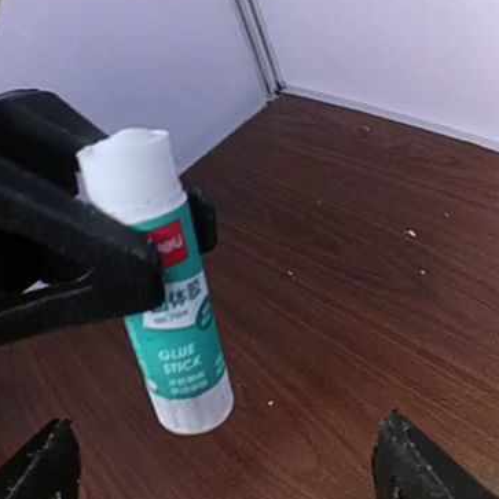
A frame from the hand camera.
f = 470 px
Keeping the gripper fixed, to line up with it the small ridged glue stick cap near (128, 169) would have to be pushed in this view to the right.
Sliding the small ridged glue stick cap near (128, 169) over to the green label would move it in the image in this vertical direction: down.
To avoid the green label, the gripper should sidestep right.
